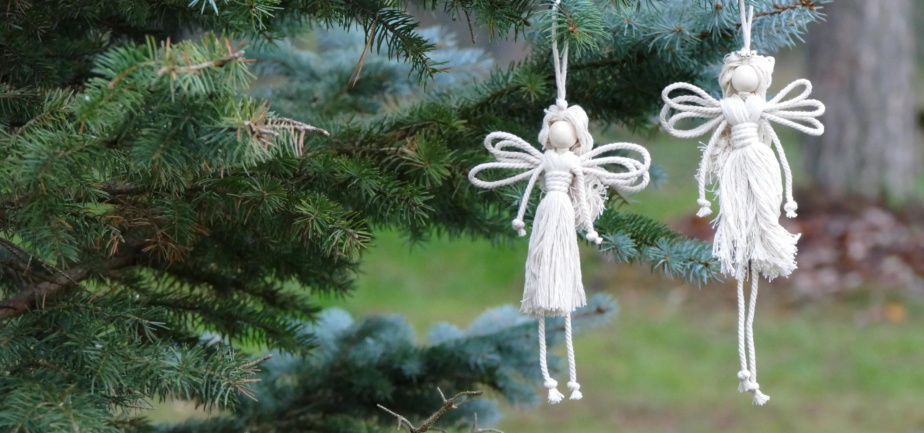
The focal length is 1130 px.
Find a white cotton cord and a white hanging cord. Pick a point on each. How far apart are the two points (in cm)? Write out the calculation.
White cotton cord: at (748, 342), depth ≈ 61.1 cm
White hanging cord: at (571, 361), depth ≈ 58.5 cm
Gap across the image ≈ 9.9 cm
Depth gap = 61.1 − 58.5 = 2.6 cm
Total distance = √(gap across the image² + depth gap²) = √(9.9² + 2.6²) = 10.2 cm
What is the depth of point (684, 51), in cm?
62.2
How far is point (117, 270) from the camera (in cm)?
64.7
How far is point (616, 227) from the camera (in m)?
0.610
